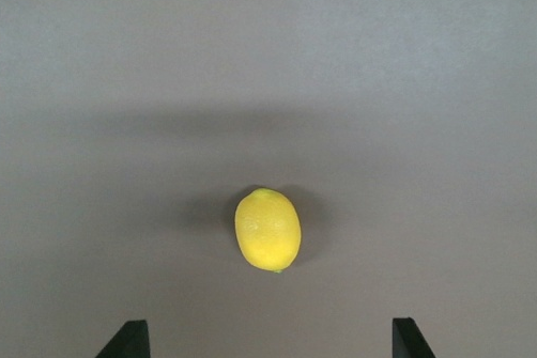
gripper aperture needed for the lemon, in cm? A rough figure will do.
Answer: Side to side, the width of the lemon is about 6 cm.
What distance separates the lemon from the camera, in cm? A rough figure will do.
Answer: From the lens, the lemon is about 37 cm away.
